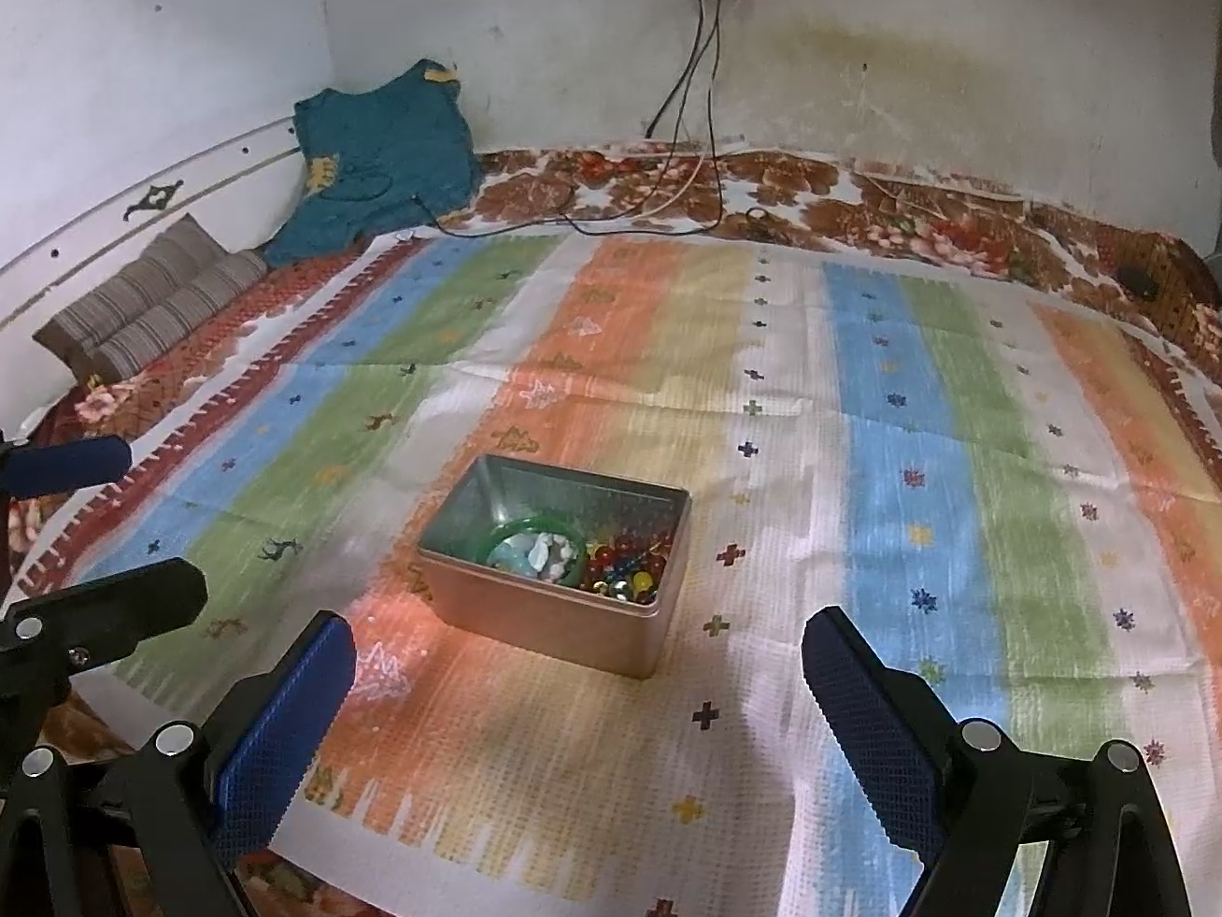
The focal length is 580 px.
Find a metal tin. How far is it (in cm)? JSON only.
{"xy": [581, 627], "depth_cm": 29.7}
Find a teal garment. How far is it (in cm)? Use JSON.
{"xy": [390, 159], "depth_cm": 99.3}
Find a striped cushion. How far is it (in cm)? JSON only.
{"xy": [228, 277], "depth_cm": 79.6}
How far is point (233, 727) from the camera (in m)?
0.070
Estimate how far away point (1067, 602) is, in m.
0.304
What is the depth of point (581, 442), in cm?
47.7
